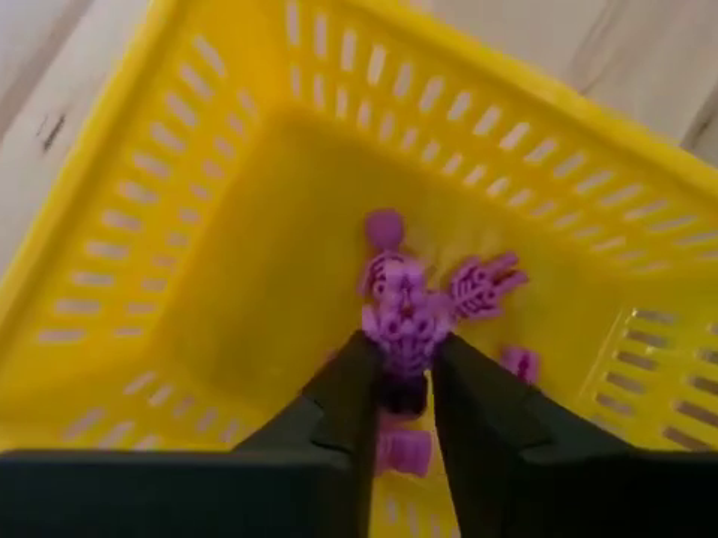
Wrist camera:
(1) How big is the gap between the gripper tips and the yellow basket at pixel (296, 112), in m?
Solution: Estimated at 0.081 m.
